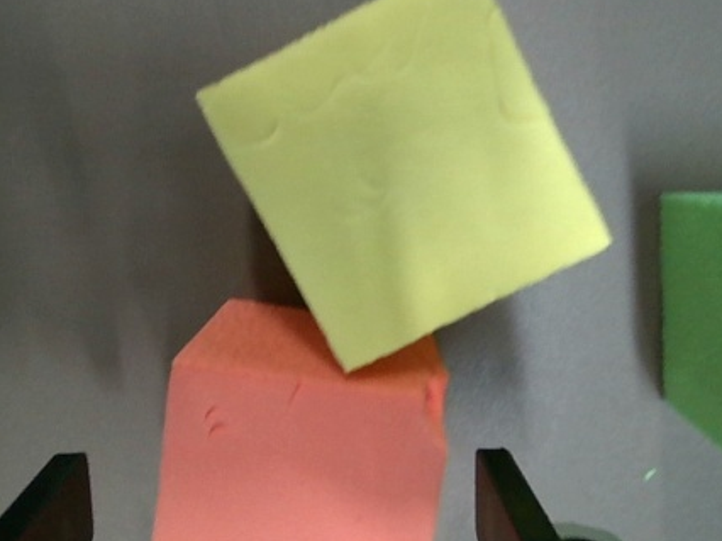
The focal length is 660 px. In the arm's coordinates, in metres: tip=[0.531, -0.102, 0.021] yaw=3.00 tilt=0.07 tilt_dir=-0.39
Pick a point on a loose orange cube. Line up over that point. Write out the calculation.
Loose orange cube: pixel (295, 485)
Going straight down, the gripper lands at: (284, 463)
Offset right in the image ≈ 0.007 m
Offset up in the image ≈ 0.012 m (measured in the arm's xy plane; from this camera angle, the point appears below the landing spot)
Image right, in the arm's axes = (cos(yaw), sin(yaw)) = (cos(3.00), sin(3.00)) = (-0.990, 0.141)
Image up, in the arm's axes = (-sin(yaw), cos(yaw)) = (-0.141, -0.990)
Move = offset right × image right + offset up × image up = 0.007 × (-0.990, 0.141) + 0.012 × (-0.141, -0.990) = (-0.009, -0.011) m
New position = tip + move = (0.531, -0.102) + (-0.009, -0.011) = (0.522, -0.113) m
Length of the move = √((-0.009)² + (-0.011)²) = 0.014 m
Lined up before the move (within 0.02 m)? 0.014 < 0.02, so yes
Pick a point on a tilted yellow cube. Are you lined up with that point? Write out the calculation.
Tilted yellow cube: pixel (402, 161)
Going straight down, the gripper lands at: (284, 463)
Offset right in the image ≈ 0.029 m
Offset up in the image ≈ 0.075 m
Image right, in the arm's axes = (cos(yaw), sin(yaw)) = (cos(3.00), sin(3.00)) = (-0.990, 0.141)
Image up, in the arm's axes = (-sin(yaw), cos(yaw)) = (-0.141, -0.990)
Move = offset right × image right + offset up × image up = 0.029 × (-0.990, 0.141) + 0.075 × (-0.141, -0.990) = (-0.039, -0.070) m
New position = tip + move = (0.531, -0.102) + (-0.039, -0.070) = (0.492, -0.172) m
Length of the move = √((-0.039)² + (-0.070)²) = 0.080 m
Lined up (within 0.02 m)? 0.080 ≥ 0.02, so no
